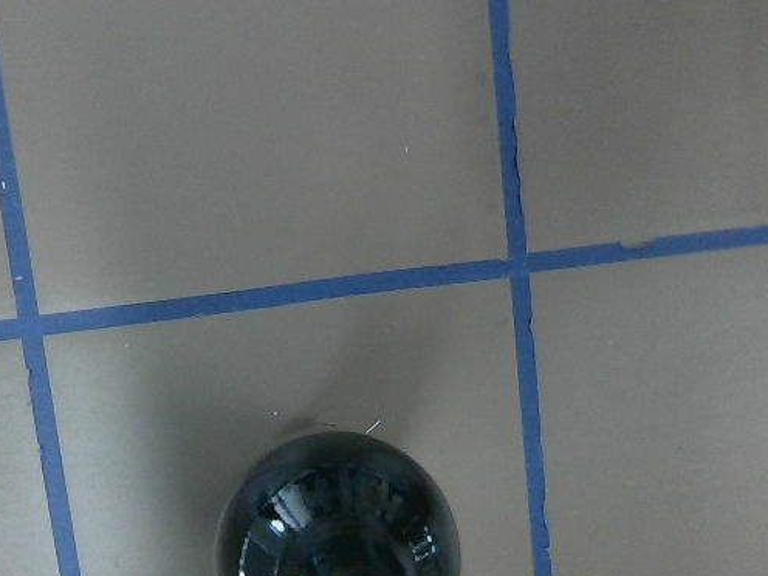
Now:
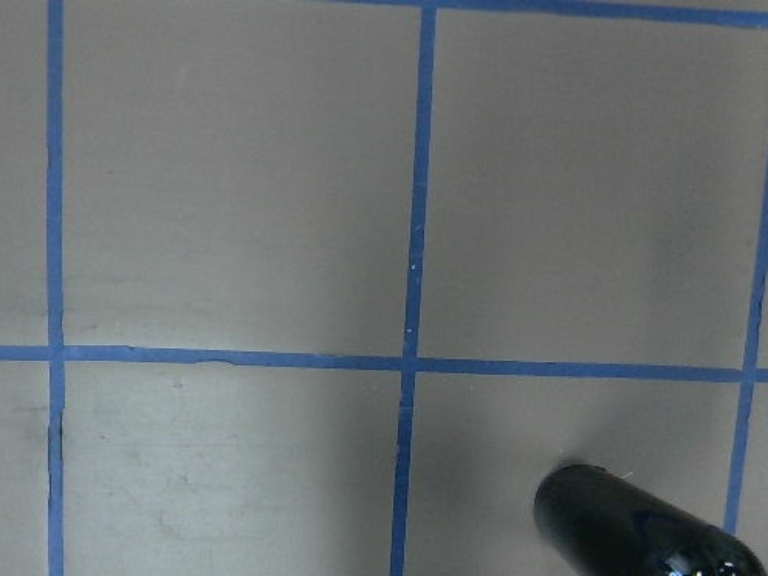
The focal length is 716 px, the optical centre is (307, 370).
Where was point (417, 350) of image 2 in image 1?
[37, 305]
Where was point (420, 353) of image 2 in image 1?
[42, 309]
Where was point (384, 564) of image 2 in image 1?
out of view
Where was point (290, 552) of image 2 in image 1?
out of view
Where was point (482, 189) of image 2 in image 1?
[79, 58]
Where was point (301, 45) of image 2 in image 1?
out of view
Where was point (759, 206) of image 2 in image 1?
[485, 22]
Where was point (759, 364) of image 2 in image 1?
[531, 247]
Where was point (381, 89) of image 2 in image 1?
out of view
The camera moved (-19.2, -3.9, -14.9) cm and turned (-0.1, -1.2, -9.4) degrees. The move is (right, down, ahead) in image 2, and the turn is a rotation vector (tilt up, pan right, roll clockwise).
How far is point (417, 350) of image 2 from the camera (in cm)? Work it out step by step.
Same point in image 1: (37, 305)
Lens distortion: small
With the camera's turn undone = (37, 305) rotated by (0.1, 1.2, 9.4) degrees = (68, 263)
Shift in x = 68 - 417 = -349 px
Pixels from centre = 68 - 307 = -239 px
Depth = (focal length * move right - pixels from centre * move ahead) / shift = (716 * (-19.2) - (-239) * (-14.9)) / (-349) = (-13747.2 - 3561.1) / (-349) = -17308.3 / (-349) = 49.6 cm
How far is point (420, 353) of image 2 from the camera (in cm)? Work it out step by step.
Same point in image 1: (42, 309)
Lens distortion: small
With the camera's turn undone = (42, 309) rotated by (0.1, 1.2, 9.4) degrees = (72, 267)
Shift in x = 72 - 420 = -348 px
Pixels from centre = 72 - 307 = -235 px
Depth = (focal length * move right - pixels from centre * move ahead) / shift = (716 * (-19.2) - (-235) * (-14.9)) / (-348) = (-13747.2 - 3501.5) / (-348) = -17248.7 / (-348) = 49.6 cm
